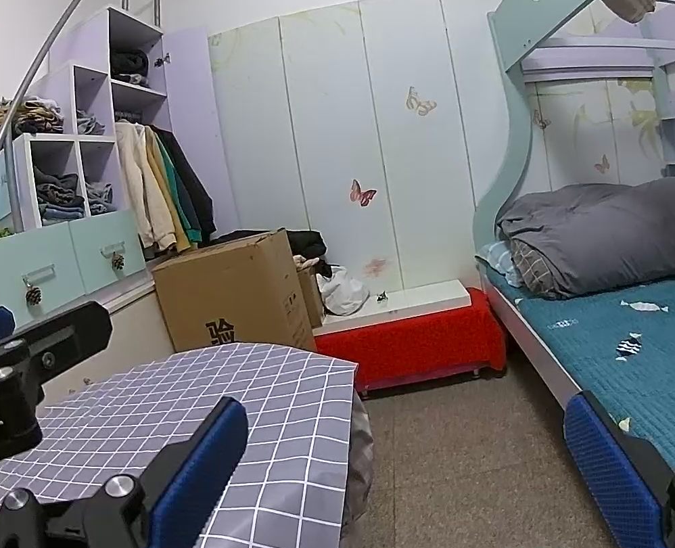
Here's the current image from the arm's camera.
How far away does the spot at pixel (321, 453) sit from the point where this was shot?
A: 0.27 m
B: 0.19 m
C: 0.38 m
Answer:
C
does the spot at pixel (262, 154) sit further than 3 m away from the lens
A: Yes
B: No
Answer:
B
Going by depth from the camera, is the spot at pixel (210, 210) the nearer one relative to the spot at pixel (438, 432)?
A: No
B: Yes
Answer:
A
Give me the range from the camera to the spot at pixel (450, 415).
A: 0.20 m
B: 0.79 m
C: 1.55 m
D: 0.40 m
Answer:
C
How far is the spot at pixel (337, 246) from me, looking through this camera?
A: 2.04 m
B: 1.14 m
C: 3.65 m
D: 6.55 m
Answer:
A
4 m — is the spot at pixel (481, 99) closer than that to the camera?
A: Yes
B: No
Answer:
A
